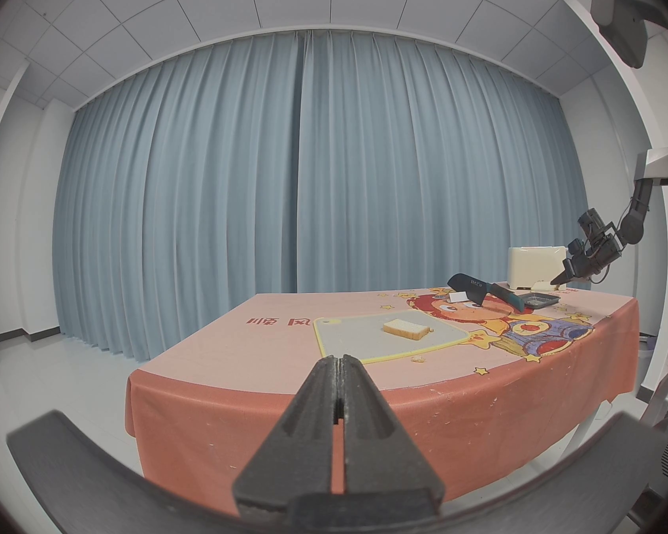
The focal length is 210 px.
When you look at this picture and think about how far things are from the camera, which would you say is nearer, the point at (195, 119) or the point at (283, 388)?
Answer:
Depth-wise, of the point at (195, 119) and the point at (283, 388), the nearer is the point at (283, 388).
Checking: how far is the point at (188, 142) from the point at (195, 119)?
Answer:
The estimated distance from the point at (195, 119) to the point at (188, 142) is 0.7ft.
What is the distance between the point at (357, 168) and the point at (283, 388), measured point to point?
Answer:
The Euclidean distance from the point at (357, 168) to the point at (283, 388) measures 4.2ft.
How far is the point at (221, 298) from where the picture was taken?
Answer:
The point at (221, 298) appears at a camera distance of 4.2ft.
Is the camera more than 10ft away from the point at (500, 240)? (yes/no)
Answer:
no
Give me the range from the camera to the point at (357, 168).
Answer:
The point at (357, 168) lies at roughly 4.0ft from the camera.
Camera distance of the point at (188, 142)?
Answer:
Looking through the camera, the point at (188, 142) is about 3.8ft away.
